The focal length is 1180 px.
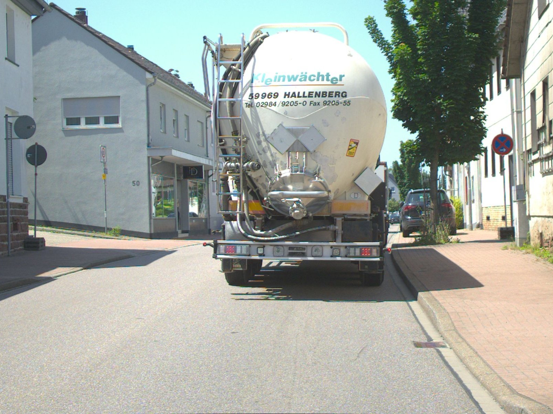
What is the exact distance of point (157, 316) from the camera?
14.2 meters

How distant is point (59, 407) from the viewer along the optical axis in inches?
327

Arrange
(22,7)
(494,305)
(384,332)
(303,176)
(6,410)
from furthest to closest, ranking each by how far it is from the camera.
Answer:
1. (22,7)
2. (303,176)
3. (494,305)
4. (384,332)
5. (6,410)

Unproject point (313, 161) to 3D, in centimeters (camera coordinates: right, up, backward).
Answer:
(50, 60, -1595)

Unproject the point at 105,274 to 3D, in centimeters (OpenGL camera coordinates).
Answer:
(-336, -132, -2327)

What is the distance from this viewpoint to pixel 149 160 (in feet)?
158

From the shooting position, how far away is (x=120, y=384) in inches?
364

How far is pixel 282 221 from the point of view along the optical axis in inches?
656

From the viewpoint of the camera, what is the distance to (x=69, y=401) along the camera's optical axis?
335 inches

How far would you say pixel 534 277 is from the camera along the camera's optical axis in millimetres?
18028

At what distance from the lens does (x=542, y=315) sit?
13.4m

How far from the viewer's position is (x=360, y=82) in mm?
16101

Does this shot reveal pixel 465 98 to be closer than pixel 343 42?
No

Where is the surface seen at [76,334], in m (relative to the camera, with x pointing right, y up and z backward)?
(-2.16, -1.37, -12.73)

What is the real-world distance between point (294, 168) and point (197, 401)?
25.1 ft

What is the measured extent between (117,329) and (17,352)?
5.48ft

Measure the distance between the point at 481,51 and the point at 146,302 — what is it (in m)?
15.1

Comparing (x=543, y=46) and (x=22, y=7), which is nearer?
(x=543, y=46)

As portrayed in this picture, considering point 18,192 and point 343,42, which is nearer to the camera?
point 343,42

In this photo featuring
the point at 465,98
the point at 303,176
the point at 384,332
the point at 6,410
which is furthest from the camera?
the point at 465,98

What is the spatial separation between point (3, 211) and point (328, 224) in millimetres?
14735

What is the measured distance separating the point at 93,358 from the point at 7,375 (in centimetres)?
91

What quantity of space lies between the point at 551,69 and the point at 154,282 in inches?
328
